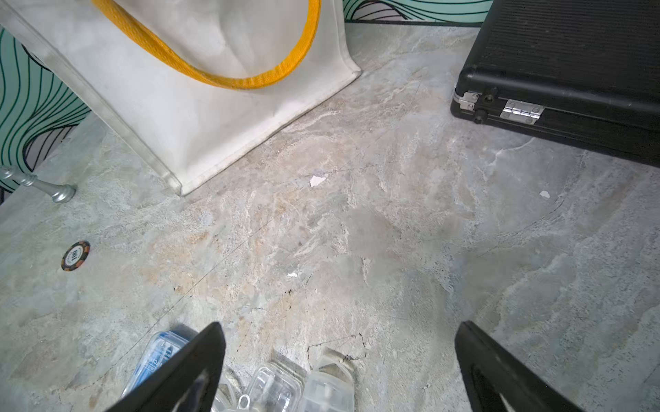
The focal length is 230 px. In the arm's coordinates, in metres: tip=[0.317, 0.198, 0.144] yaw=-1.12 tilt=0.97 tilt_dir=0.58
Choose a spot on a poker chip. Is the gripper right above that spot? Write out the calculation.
Poker chip: pixel (76, 253)
Where the gripper would land: (364, 338)
Offset right in the image ≈ -0.396 m
Offset up in the image ≈ 0.094 m
Image right, in the arm's axes = (cos(yaw), sin(yaw)) = (cos(-1.12), sin(-1.12)) = (0.436, -0.900)
Image up, in the arm's axes = (-sin(yaw), cos(yaw)) = (0.900, 0.436)
Move = offset right × image right + offset up × image up = -0.396 × (0.436, -0.900) + 0.094 × (0.900, 0.436) = (-0.088, 0.397) m
Target = tip + move = (0.317, 0.198) + (-0.088, 0.397) = (0.229, 0.595) m
Length of the move = √((-0.088)² + 0.397²) = 0.407 m
Lined up (within 0.02 m)? 0.407 ≥ 0.02, so no
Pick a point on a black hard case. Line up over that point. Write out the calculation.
Black hard case: pixel (569, 56)
Where the gripper would land: (364, 338)
Offset right in the image ≈ 0.218 m
Offset up in the image ≈ 0.228 m
Image right, in the arm's axes = (cos(yaw), sin(yaw)) = (cos(-1.12), sin(-1.12)) = (0.436, -0.900)
Image up, in the arm's axes = (-sin(yaw), cos(yaw)) = (0.900, 0.436)
Move = offset right × image right + offset up × image up = 0.218 × (0.436, -0.900) + 0.228 × (0.900, 0.436) = (0.300, -0.097) m
Target = tip + move = (0.317, 0.198) + (0.300, -0.097) = (0.617, 0.101) m
Length of the move = √(0.300² + (-0.097)²) = 0.315 m
Lined up before moving (within 0.02 m)? 0.315 ≥ 0.02, so no
